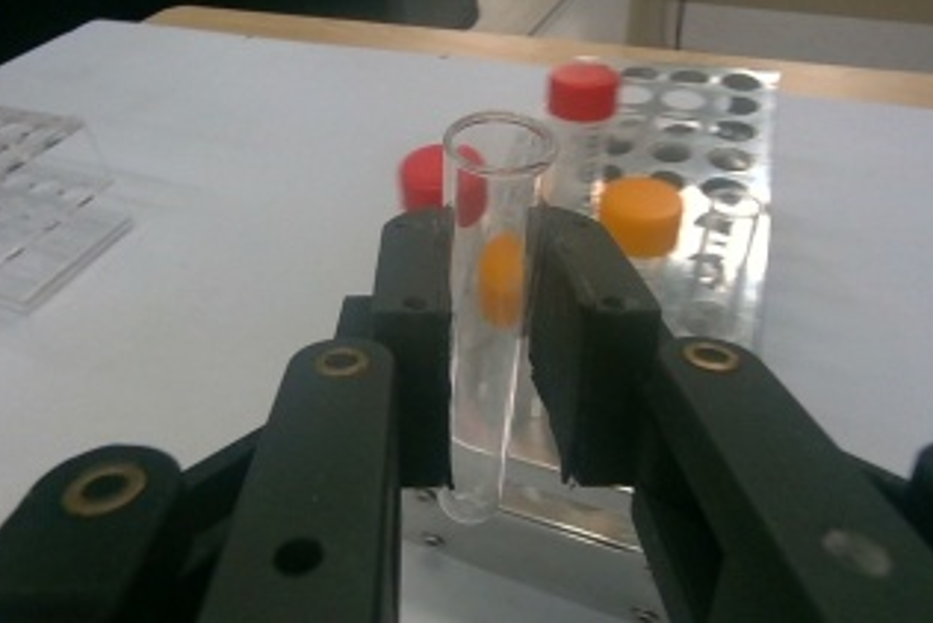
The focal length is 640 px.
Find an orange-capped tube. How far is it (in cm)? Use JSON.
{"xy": [639, 214], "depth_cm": 14.9}
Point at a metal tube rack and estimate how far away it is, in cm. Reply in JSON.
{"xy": [745, 137], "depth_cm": 26.9}
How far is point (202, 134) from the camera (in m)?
0.461
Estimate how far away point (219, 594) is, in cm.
4.5
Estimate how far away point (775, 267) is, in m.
0.317
